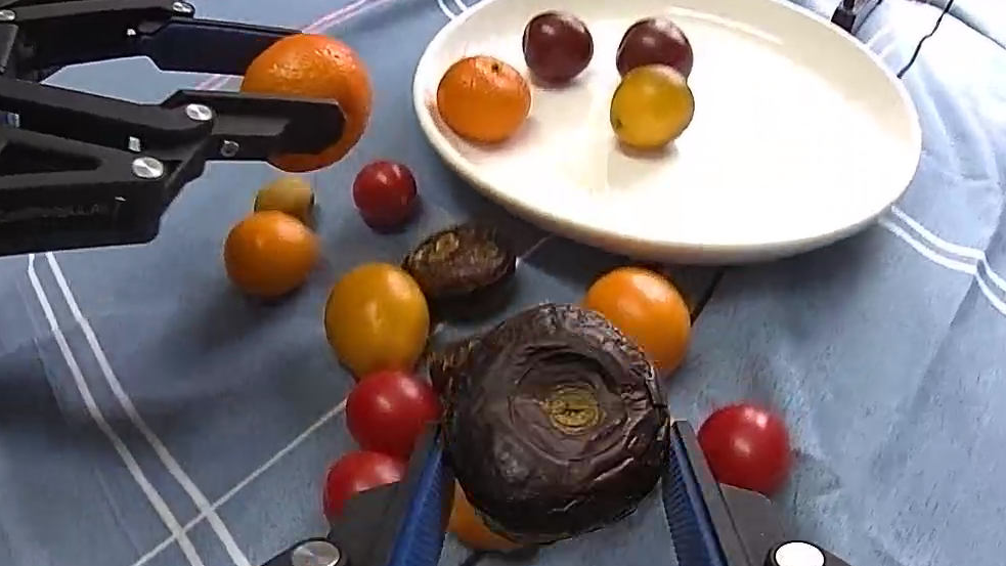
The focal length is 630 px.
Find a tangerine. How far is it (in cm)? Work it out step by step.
Pixel: (484, 97)
Opposite edges: (441, 78), (524, 120)
Size in the image = √((524 - 441)² + (120 - 78)²) = 93 px
Real size ≈ 4.4 cm
Depth = focal length × real size / size in the image = 630 × 4.4 / 93 = 29.8 cm
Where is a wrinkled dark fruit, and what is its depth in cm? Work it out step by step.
Pixel: (553, 406)
Opposite edges: (513, 316), (596, 528)
Size in the image = √((596 - 513)² + (528 - 316)²) = 228 px
Real size ≈ 4.2 cm
Depth = focal length × real size / size in the image = 630 × 4.2 / 228 = 11.6 cm
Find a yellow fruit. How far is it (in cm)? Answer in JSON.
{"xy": [377, 318], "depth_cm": 19.9}
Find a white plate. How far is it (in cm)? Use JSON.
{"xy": [797, 147], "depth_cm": 30.1}
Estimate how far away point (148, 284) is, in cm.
24.3
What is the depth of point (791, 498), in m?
0.180
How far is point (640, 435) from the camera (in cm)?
10.9
